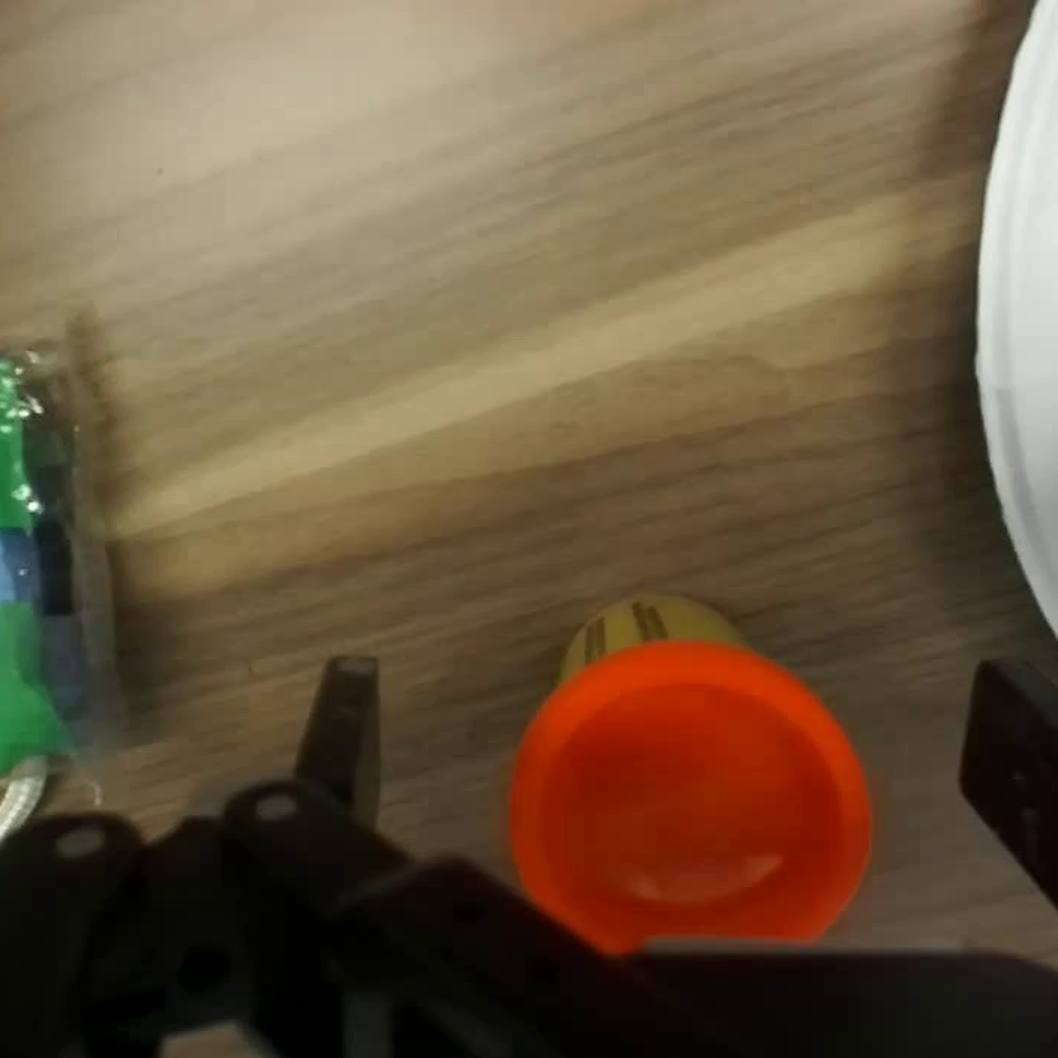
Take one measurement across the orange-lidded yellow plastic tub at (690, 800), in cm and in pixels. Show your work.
Actual span ~ 4.8 cm
Edge pixels: (511, 781), (859, 760)
Span in pixels = sqrt((859 - 511)**2 + (781 - 760)**2) = 349 px
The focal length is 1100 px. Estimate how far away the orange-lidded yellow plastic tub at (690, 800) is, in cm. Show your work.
Depth = focal length * actual span / span in pixels = 1100 * 4.8 / 349 = 15.1 cm
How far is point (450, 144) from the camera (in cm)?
18.8
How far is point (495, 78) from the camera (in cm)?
18.5
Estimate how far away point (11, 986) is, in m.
0.088
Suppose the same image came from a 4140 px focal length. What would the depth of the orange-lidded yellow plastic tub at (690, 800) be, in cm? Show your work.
Depth = focal length * actual span / span in pixels = 4140 * 4.8 / 349 = 56.9 cm
